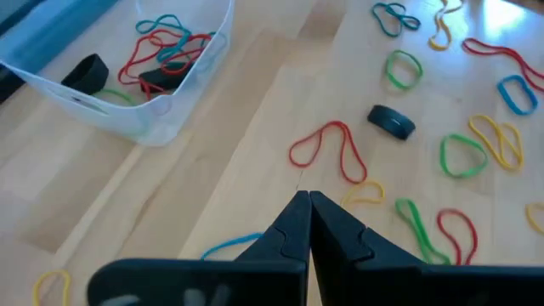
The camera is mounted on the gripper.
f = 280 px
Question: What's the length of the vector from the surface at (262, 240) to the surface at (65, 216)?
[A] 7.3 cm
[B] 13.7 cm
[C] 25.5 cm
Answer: C

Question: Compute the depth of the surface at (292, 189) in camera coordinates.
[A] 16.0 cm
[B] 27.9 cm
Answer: B

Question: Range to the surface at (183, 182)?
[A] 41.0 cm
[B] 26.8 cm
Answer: B

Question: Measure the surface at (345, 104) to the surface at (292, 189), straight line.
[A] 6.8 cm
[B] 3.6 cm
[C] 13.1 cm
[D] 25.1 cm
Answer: C

